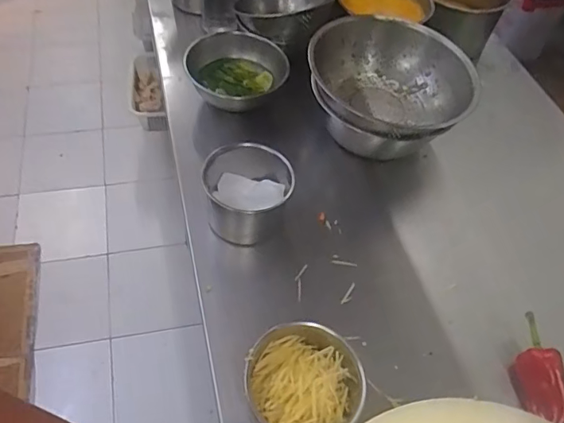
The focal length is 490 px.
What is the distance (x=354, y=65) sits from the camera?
83.7cm

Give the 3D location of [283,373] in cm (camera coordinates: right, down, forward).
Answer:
(0.1, 16.5, 50.6)

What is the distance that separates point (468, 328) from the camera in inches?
25.44

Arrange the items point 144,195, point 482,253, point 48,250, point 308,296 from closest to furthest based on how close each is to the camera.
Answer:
point 308,296 → point 482,253 → point 48,250 → point 144,195

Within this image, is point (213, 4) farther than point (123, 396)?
No

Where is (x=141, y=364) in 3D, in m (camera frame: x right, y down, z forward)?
(-0.396, 0.433, 1.374)

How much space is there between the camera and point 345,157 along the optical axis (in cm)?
84.0

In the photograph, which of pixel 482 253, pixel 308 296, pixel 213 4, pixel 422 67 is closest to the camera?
pixel 308 296

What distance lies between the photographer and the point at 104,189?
5.480 feet

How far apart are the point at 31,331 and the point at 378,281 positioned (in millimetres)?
1162

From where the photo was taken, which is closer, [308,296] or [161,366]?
[308,296]

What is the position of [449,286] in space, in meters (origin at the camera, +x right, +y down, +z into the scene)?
(0.225, 0.101, 0.682)

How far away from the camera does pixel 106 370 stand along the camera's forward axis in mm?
1363

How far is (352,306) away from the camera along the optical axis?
0.642 meters

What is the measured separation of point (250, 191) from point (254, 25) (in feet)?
0.997

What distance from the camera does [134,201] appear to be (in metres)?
1.774

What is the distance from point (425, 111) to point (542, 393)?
0.421 meters

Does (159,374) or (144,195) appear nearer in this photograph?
(159,374)

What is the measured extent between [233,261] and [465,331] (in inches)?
12.43

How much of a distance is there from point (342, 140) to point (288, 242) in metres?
0.224

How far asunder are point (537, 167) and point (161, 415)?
1.082 meters

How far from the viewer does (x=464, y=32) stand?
956 millimetres

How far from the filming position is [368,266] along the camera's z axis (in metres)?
0.682
